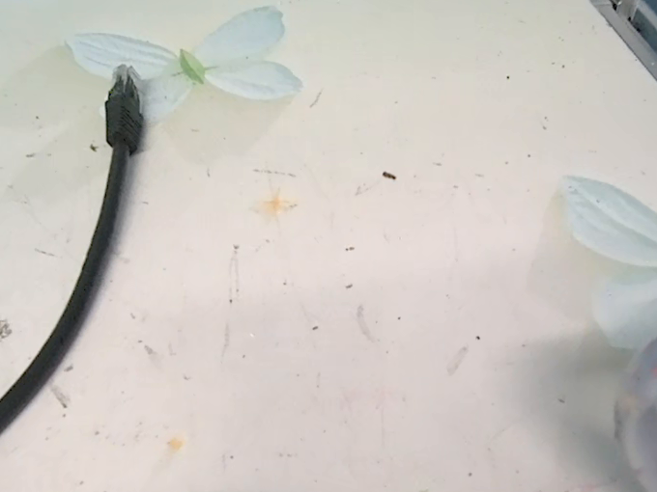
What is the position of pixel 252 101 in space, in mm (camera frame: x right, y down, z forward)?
(-32, -57, 310)

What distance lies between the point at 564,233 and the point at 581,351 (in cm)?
5.4

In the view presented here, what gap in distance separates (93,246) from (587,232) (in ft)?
0.591

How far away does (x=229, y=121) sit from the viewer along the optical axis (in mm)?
301

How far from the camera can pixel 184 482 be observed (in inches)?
6.97

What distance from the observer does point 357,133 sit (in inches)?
11.49

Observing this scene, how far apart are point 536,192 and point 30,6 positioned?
0.927 feet

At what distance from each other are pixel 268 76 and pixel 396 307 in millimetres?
148

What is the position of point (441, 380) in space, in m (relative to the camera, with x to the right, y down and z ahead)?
(0.036, 0.040, 0.198)

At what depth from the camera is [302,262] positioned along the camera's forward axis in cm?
23.7

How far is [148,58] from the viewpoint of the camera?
0.339 metres

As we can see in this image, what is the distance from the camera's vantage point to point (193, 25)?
0.361m

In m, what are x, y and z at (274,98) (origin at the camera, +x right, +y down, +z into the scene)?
(-0.022, -0.058, 0.311)

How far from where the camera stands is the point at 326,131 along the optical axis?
293 millimetres

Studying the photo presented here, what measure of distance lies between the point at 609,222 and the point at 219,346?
0.151 meters

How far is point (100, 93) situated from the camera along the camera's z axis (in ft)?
1.047

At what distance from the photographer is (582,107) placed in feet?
0.987

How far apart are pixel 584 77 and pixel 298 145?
0.142m
